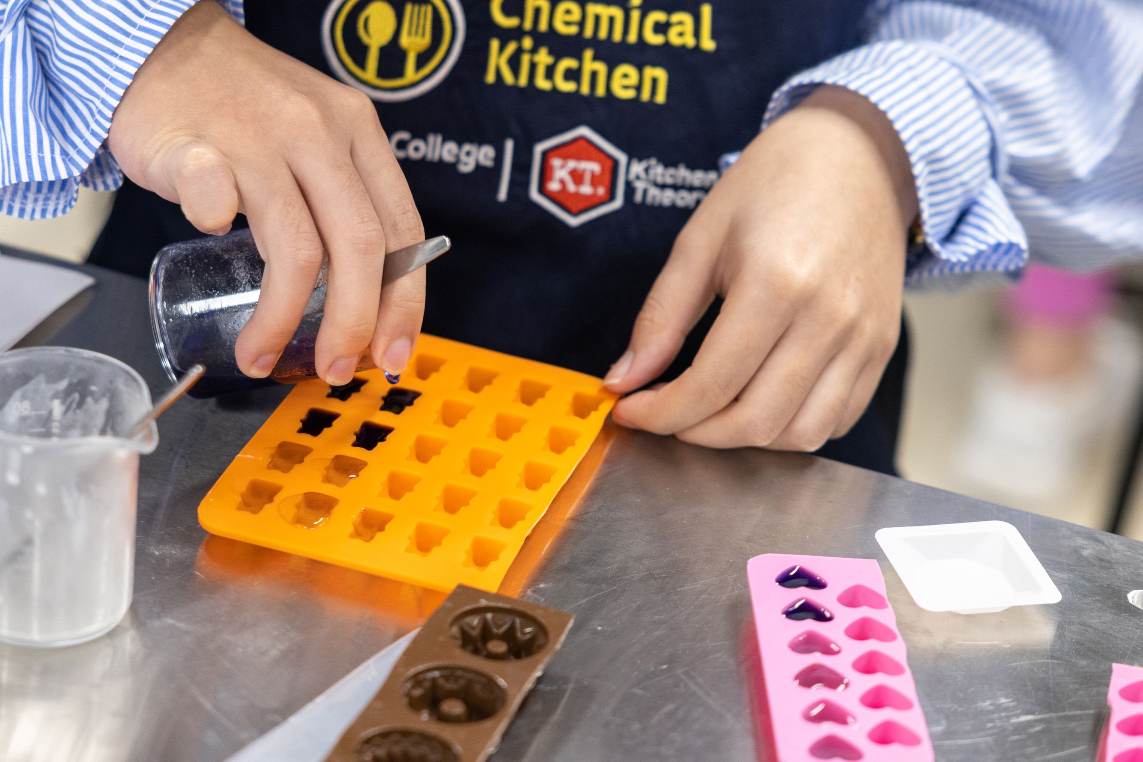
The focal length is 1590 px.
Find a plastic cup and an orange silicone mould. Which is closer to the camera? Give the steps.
Plastic cup: at (49, 494), depth ≈ 46.6 cm
Orange silicone mould: at (417, 467), depth ≈ 58.0 cm
Depths: 46.6 < 58.0
Closer to the camera: plastic cup
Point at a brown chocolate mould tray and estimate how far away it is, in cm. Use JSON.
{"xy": [444, 706], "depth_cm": 47.5}
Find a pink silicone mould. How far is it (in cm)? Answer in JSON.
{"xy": [835, 676], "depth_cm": 50.6}
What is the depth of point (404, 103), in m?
0.75
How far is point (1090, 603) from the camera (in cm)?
56.2
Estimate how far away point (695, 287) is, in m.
0.65
